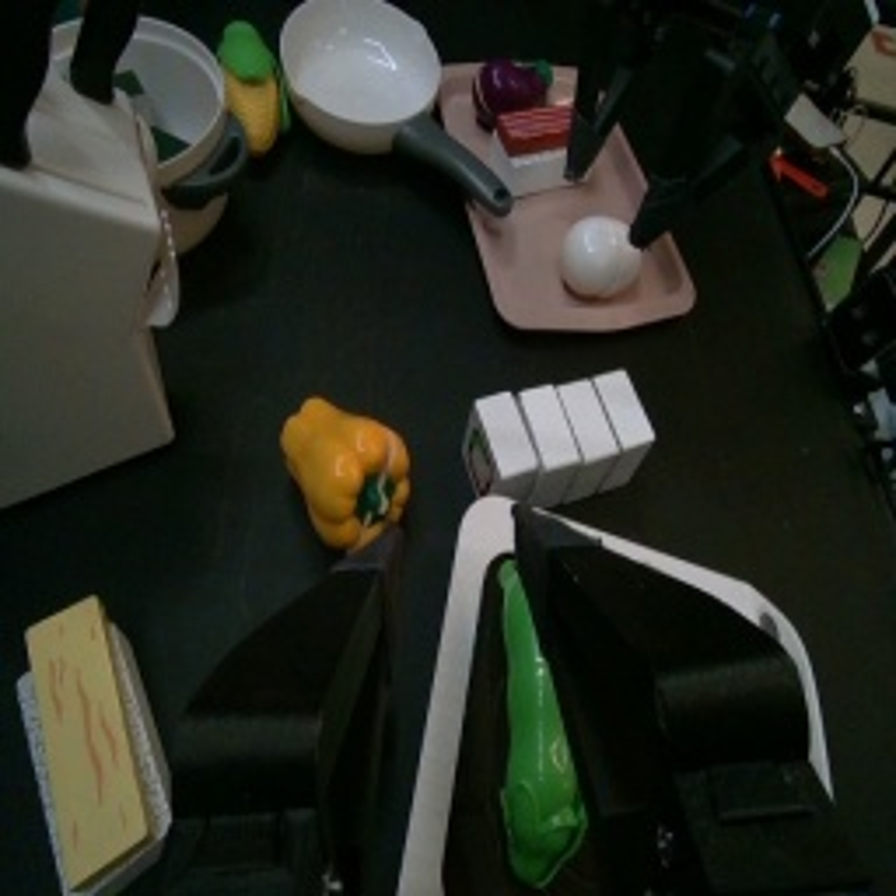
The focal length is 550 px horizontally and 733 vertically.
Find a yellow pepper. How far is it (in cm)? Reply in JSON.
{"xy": [344, 467], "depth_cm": 24.1}
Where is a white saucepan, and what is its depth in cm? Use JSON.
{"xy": [369, 75], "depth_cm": 44.2}
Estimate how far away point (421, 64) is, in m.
0.44
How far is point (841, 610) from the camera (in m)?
0.32
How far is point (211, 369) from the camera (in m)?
0.31
